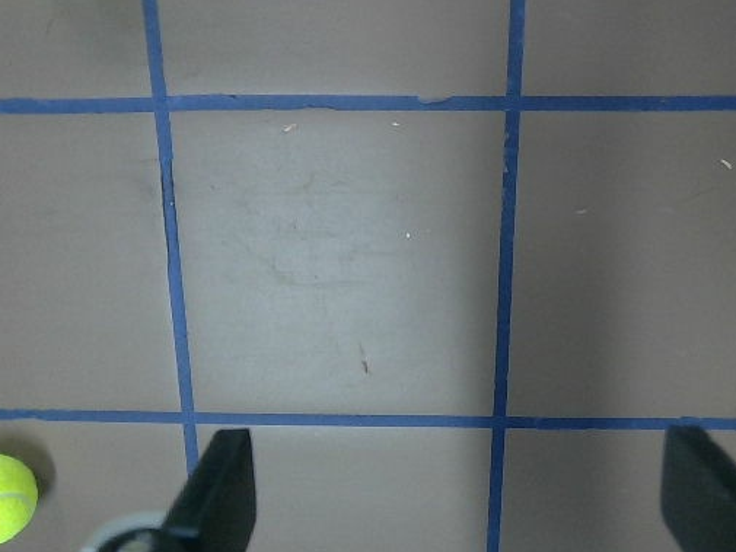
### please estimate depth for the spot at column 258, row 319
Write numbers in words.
fifty-one centimetres

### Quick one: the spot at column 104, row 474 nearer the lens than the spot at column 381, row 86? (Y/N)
N

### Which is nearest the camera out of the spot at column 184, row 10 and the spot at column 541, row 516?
the spot at column 184, row 10

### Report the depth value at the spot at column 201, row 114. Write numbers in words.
forty-seven centimetres

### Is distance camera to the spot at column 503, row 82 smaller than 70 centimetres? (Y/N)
Y

